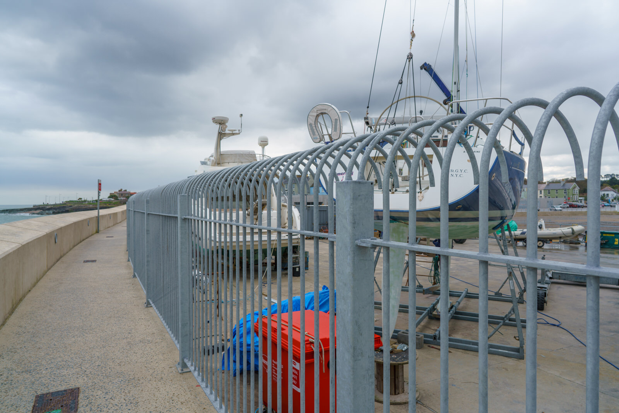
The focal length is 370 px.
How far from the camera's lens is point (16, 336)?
567 cm

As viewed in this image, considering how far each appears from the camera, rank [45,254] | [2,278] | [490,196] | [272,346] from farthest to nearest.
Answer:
1. [45,254]
2. [2,278]
3. [490,196]
4. [272,346]

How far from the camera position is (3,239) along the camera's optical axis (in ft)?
24.5

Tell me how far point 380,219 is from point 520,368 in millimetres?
2805

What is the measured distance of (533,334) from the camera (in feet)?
3.85

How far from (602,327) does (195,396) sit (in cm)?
725

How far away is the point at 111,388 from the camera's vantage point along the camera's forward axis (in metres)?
4.22

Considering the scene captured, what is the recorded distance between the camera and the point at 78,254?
14148 millimetres

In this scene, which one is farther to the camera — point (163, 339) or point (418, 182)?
point (418, 182)

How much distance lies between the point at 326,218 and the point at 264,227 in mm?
19373

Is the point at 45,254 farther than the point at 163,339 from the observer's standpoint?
Yes

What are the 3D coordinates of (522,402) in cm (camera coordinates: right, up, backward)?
(238, -219, -412)

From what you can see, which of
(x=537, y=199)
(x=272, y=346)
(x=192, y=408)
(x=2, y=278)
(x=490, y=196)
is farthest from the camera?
(x=2, y=278)

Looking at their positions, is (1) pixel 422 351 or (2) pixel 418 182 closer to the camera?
(1) pixel 422 351

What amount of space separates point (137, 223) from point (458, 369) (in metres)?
8.51

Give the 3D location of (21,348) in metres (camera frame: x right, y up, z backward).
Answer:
(-4.09, -2.01, -5.22)

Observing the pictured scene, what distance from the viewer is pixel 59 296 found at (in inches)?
314

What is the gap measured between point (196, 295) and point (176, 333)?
1.14m

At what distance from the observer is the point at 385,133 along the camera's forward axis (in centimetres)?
184

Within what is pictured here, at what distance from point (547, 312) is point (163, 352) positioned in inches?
299

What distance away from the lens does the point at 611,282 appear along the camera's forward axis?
1341mm

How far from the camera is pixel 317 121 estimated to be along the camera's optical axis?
6484 mm

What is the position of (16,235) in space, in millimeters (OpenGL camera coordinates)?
(-6888, -674, -8656)
